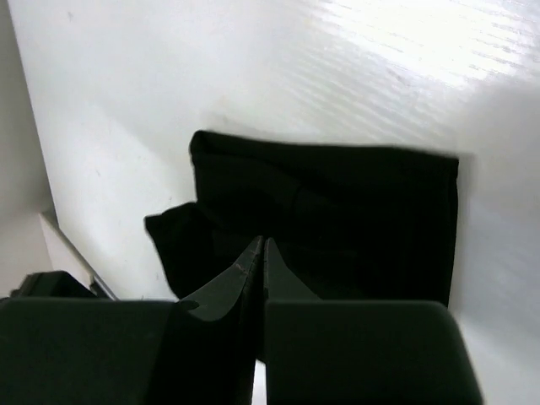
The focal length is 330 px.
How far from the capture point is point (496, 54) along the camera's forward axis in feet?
0.40

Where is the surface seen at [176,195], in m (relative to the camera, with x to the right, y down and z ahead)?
(-0.092, -0.004, 0.301)

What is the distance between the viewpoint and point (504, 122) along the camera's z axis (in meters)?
0.13

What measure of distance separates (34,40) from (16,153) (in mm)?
253

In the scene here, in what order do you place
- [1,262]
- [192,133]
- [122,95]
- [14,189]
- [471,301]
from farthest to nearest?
[1,262]
[14,189]
[122,95]
[192,133]
[471,301]

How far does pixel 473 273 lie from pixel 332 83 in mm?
114

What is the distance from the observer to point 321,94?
172mm

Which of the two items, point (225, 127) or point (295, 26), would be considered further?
point (225, 127)

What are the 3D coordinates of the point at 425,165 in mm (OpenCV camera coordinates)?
(67, -15, 148)

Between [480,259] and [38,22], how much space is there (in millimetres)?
466

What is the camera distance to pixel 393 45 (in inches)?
5.57

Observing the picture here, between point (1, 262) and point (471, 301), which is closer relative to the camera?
point (471, 301)

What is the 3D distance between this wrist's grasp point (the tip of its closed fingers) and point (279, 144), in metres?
0.07

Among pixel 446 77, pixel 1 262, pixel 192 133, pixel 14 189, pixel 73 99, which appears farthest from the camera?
pixel 1 262

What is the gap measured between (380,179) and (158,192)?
0.754ft

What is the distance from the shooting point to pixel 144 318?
0.108 feet

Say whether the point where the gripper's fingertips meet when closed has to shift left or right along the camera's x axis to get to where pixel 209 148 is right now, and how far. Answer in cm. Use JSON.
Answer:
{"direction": "left", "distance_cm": 4.2}

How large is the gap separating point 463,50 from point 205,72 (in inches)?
6.10

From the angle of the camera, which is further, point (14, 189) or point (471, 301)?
point (14, 189)

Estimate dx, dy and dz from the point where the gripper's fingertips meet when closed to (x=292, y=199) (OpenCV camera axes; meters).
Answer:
(0.015, -0.019, 0.046)

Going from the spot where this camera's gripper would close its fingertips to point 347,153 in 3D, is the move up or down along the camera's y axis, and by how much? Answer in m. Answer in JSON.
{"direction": "up", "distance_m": 0.044}

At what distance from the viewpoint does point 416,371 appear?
3.0 cm

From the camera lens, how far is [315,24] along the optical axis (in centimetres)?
16.0

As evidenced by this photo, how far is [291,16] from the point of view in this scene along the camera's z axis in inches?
6.55

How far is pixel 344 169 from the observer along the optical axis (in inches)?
6.90

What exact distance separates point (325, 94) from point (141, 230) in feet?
0.96

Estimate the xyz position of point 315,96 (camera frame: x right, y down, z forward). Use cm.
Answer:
(2.0, -5.5, 17.5)
